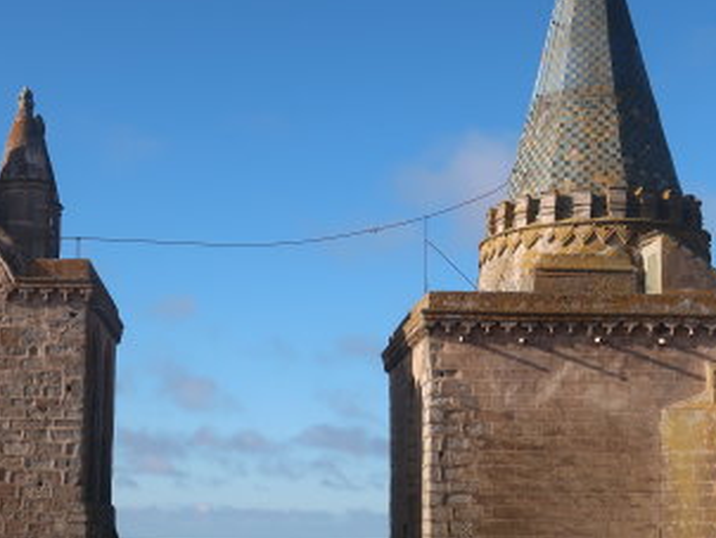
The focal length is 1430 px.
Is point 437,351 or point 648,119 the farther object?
point 648,119

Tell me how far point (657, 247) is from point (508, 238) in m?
2.93

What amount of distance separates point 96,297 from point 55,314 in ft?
2.68

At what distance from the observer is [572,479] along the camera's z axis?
21519mm

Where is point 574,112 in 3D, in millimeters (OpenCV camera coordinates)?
(3801, -2736, 25890)

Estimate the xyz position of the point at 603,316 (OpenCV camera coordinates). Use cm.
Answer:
(368, 73, 2191)

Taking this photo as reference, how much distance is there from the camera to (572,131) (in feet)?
84.4

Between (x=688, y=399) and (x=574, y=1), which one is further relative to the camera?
(x=574, y=1)

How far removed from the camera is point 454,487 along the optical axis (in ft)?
69.8

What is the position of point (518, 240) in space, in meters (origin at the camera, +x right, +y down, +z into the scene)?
(2.78, -0.48, 25.44)

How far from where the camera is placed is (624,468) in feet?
70.9

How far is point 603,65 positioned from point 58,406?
11.6 meters

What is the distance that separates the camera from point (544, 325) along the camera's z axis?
2190 centimetres

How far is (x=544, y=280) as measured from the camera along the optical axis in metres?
23.3

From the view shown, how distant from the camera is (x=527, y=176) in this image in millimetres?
26036

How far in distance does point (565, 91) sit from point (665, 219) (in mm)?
3018

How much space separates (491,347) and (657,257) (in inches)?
143

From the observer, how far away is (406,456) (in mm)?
24824

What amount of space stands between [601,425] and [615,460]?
568 millimetres

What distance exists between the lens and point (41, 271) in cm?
2198
